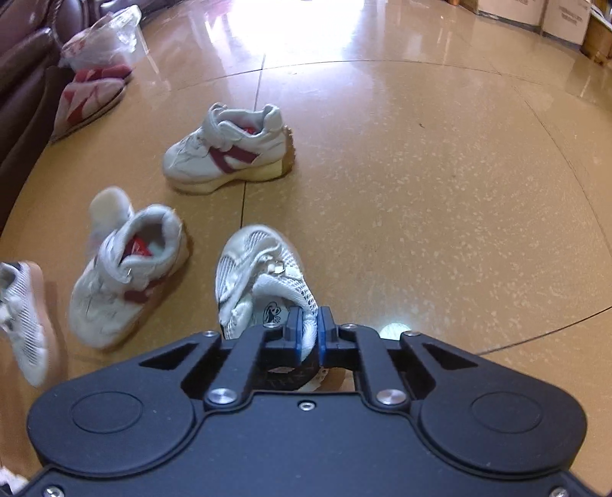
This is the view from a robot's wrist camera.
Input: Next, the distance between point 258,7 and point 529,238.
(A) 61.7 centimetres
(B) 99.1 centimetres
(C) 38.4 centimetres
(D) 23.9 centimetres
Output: B
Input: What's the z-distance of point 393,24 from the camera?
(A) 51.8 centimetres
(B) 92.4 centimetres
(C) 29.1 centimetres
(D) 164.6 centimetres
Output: A
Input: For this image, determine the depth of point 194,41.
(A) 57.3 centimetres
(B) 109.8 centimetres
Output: A
